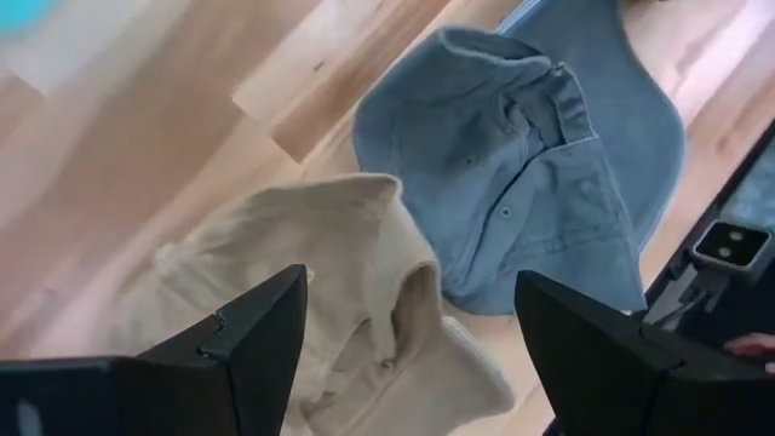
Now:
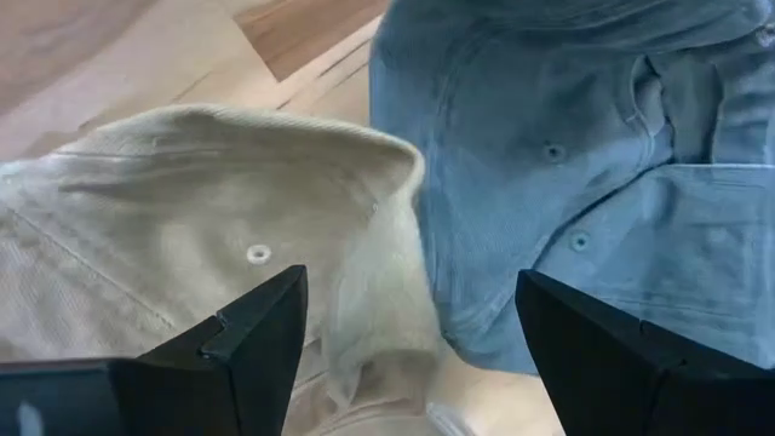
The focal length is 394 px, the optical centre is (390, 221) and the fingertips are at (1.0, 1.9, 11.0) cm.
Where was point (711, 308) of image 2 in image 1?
[596, 230]
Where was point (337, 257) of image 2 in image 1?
[358, 263]
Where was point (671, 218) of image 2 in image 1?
[557, 183]
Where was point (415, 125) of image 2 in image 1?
[385, 166]
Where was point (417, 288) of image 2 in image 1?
[418, 254]
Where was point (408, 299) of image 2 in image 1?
[414, 264]
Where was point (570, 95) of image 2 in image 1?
[469, 125]
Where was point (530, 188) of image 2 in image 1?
[462, 184]
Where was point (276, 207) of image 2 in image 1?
[314, 239]
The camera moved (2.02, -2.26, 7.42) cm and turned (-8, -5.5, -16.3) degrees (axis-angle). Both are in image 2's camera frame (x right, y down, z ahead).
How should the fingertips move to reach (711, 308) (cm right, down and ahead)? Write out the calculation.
In image 1: (596, 230)
Lens distortion: small
With the camera's turn undone = (596, 230) rotated by (8, 5.5, 16.3) degrees = (642, 241)
Parallax in x = 642 - 711 = -69 px
Pixels from centre = 642 - 390 = 252 px
Depth = (focal length * move right - pixels from centre * move ahead) / parallax = (394 * 2.02 - 252 * 7.42) / (-69) = (795.88 - 1869.84) / (-69) = -1073.96 / (-69) = 15.6 cm
Right of the camera ~ 12.9 cm
Down from the camera ~ 3.5 cm
From the fingertips = (right, down, depth) - fingertips = (12.9, 3.5, 15.6) - (1.0, 1.9, 11.0) = (11.9, 1.6, 4.6) cm
Would closing now pinch that exact spot? no
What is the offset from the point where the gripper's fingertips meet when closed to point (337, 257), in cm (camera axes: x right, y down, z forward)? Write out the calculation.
In image 1: (358, 263)
Lens distortion: small
With the camera's turn undone = (358, 263) rotated by (8, 5.5, 16.3) degrees = (393, 203)
Parallax in x = 393 - 337 = 56 px
Pixels from centre = 393 - 390 = 3 px
Depth = (focal length * move right - pixels from centre * move ahead) / parallax = (394 * 2.02 - 3 * 7.42) / 56 = (795.88 - 22.26) / 56 = 773.62 / 56 = 13.8 cm
Right of the camera = (x - centre x) * depth / focal length = (337 - 390) * 13.8 / 394 = -1.9 cm
Down from the camera = (y - centre y) * depth / focal length = (257 - 221) * 13.8 / 394 = 1.3 cm
From the fingertips = (right, down, depth) - fingertips = (-1.9, 1.3, 13.8) - (1.0, 1.9, 11.0) = (-2.9, -0.6, 2.8) cm
Would closing now pinch that exact spot? no
